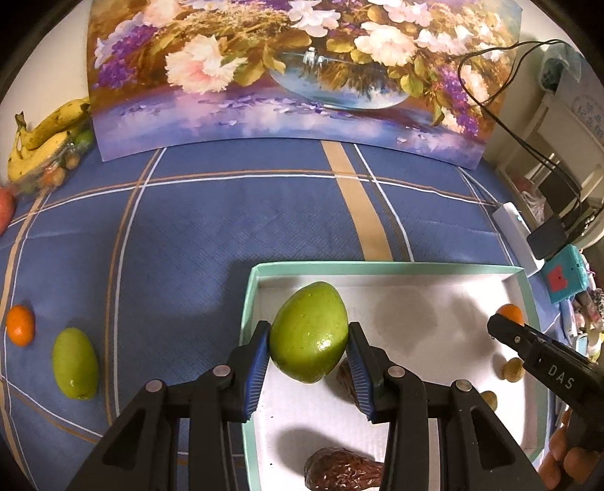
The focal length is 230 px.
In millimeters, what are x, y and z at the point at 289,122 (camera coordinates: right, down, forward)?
(-18, -163, 229)

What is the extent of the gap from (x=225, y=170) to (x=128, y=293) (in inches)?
5.55

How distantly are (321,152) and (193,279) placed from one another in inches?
7.50

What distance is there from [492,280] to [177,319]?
0.29m

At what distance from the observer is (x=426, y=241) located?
19.8 centimetres

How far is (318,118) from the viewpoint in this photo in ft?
0.75

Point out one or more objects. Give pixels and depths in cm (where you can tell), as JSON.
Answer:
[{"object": "blue plaid cloth", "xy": [227, 234], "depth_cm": 16.8}, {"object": "green mango", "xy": [308, 332], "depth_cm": 9.6}, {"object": "flower painting", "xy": [295, 72], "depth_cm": 18.1}, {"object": "small orange", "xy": [20, 325]}]

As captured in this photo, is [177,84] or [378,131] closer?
[177,84]

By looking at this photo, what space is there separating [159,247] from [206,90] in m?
0.17

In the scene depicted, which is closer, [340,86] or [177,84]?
[177,84]

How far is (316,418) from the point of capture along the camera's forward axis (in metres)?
0.12

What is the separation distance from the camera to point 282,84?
0.624 ft

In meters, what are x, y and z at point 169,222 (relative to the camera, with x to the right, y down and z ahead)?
(-0.111, -0.035, 0.165)

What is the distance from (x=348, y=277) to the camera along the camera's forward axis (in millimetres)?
152

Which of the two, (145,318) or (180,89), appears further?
(180,89)

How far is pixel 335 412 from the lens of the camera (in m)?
0.12

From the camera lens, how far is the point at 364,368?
7.5cm

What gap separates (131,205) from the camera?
0.545ft
